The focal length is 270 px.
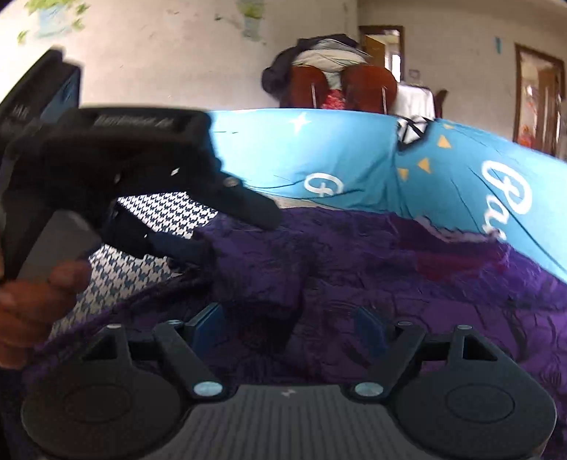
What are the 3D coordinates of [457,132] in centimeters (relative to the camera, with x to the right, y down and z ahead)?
(25.0, -14.5, 32.2)

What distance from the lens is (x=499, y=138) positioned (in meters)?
0.29

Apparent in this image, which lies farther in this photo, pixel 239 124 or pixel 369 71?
pixel 369 71

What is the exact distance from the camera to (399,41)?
3109mm

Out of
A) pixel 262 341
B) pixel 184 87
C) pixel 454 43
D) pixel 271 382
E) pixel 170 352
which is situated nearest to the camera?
pixel 170 352

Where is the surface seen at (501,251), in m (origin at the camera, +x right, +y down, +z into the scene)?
(0.269, 0.023, 0.259)

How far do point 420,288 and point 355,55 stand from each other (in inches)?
62.28

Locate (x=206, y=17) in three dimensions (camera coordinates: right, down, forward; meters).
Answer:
(-0.430, -1.200, 1.142)

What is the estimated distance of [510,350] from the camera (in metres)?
0.15

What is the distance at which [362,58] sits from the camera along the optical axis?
1356mm

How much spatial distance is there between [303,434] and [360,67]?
169.6 centimetres

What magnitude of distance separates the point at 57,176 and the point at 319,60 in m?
1.65

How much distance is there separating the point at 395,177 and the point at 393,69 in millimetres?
4167

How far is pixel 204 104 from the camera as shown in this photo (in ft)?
4.48

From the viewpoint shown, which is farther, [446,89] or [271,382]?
[446,89]

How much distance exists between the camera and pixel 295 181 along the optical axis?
484mm

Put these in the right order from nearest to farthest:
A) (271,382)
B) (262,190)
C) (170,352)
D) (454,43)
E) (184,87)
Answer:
1. (170,352)
2. (271,382)
3. (262,190)
4. (184,87)
5. (454,43)

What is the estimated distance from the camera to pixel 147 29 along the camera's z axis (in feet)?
3.02

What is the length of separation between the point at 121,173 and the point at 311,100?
1694 mm

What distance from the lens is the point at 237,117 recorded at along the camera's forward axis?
567mm

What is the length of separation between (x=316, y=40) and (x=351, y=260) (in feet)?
5.13

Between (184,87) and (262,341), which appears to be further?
(184,87)

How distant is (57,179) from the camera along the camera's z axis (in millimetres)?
96
